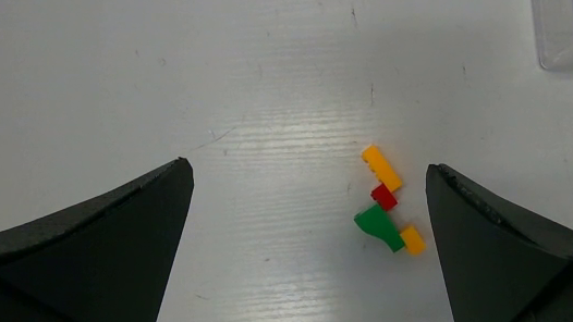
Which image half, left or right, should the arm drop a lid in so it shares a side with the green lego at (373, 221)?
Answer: Right
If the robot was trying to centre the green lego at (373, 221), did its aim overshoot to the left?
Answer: Yes
